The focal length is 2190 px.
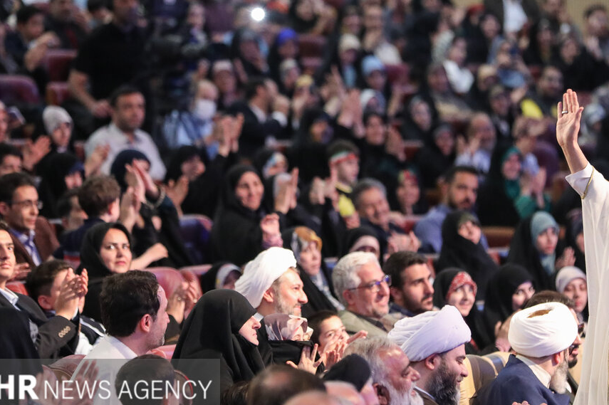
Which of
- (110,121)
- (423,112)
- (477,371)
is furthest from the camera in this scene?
(423,112)

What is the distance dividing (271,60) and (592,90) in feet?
12.6

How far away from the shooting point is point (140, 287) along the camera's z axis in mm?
7204

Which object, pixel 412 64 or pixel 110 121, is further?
pixel 412 64

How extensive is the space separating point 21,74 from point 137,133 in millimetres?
2174

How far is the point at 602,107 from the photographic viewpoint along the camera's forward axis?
63.5ft

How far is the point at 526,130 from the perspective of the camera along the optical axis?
17204 mm

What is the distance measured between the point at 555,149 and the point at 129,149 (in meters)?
6.05

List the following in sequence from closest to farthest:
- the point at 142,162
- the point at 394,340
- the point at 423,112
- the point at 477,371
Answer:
the point at 394,340 → the point at 477,371 → the point at 142,162 → the point at 423,112

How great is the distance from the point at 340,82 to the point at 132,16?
2576 mm

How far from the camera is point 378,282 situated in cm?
964

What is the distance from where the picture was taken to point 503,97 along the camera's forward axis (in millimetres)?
18584

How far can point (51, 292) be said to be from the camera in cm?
873

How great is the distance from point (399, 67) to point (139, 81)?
5.25 meters

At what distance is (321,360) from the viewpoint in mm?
7699

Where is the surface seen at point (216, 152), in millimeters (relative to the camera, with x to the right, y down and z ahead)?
(-582, -332, 14577)

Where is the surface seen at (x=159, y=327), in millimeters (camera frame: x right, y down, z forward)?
(-483, 419, 7318)

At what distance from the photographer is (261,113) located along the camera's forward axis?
633 inches

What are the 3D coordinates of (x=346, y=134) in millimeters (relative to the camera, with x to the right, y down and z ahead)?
(314, -510, 16331)

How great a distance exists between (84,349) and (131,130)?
567 centimetres

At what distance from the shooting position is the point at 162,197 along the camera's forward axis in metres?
12.3

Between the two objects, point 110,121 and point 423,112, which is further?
point 423,112

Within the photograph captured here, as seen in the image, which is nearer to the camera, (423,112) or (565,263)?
(565,263)
